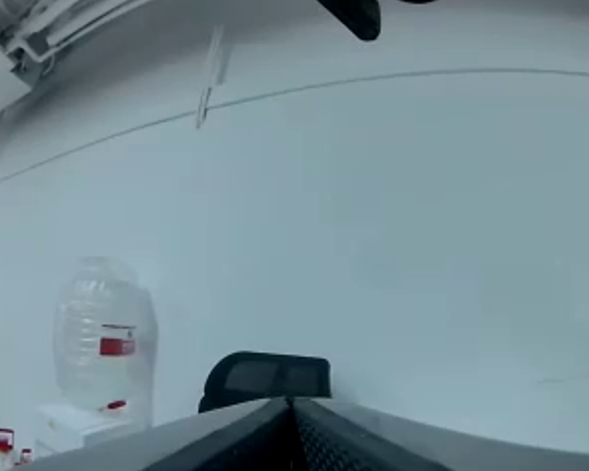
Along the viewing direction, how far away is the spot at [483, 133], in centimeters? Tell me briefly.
I'd say 100.7cm.
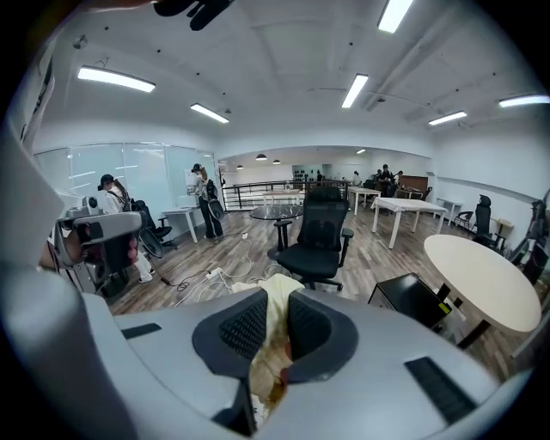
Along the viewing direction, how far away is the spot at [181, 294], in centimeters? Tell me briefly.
I'd say 126.2cm.
